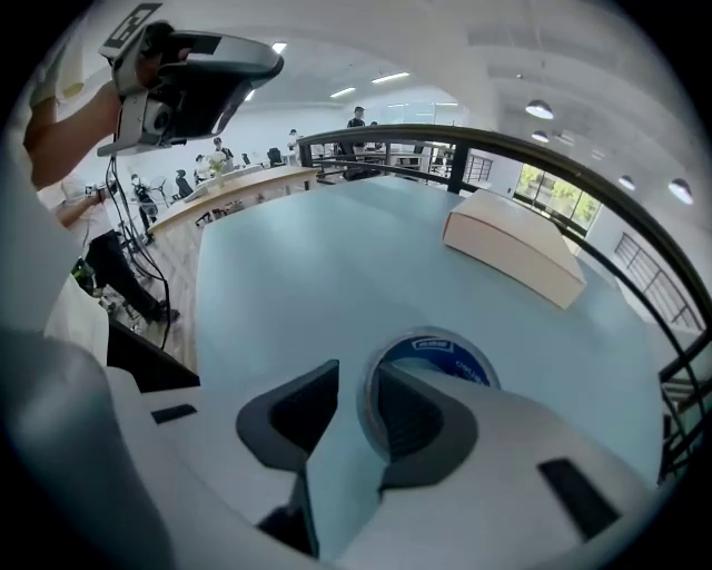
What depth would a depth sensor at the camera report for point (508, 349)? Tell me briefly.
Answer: That's 14.5 centimeters.
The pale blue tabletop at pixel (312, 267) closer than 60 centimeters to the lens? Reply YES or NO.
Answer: YES
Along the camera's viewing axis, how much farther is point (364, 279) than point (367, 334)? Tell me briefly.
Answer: I'd say 6.0 centimeters.
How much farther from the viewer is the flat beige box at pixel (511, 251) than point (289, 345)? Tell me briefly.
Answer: About 4.7 centimeters.
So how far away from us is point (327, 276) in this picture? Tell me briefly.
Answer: Somewhere near 23.7 centimeters.
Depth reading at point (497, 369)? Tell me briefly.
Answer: It's about 13.3 centimeters away.
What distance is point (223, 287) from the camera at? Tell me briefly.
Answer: Roughly 22.4 centimeters from the viewpoint.
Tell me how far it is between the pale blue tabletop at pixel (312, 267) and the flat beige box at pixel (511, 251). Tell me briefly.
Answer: Around 31.5 centimeters.
